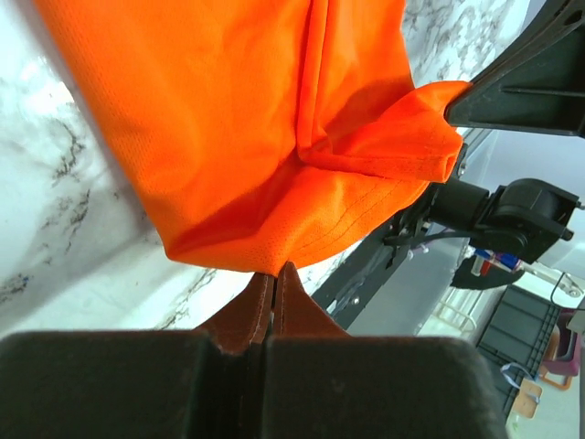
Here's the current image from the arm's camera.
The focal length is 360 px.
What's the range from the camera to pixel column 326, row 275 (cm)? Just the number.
32.6
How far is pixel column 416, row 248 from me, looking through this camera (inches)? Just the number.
21.2
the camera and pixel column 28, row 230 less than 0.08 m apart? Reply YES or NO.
NO.
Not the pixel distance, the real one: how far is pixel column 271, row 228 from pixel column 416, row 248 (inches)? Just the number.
17.3
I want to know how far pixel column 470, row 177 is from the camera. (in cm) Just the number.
63.0
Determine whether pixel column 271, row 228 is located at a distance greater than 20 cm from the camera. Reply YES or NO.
NO.
